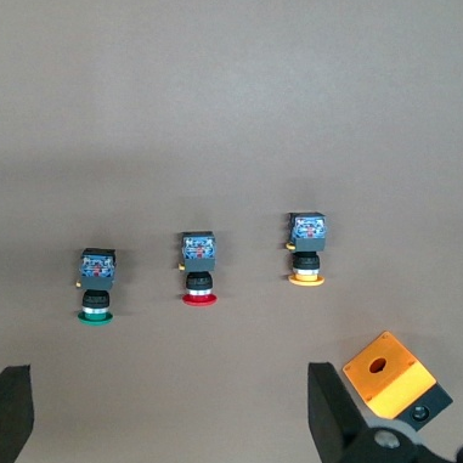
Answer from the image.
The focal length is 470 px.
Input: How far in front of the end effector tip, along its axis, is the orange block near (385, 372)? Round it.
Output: Approximately 32 cm.
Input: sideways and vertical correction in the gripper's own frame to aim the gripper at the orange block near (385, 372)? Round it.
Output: Right by 21 cm, down by 16 cm.
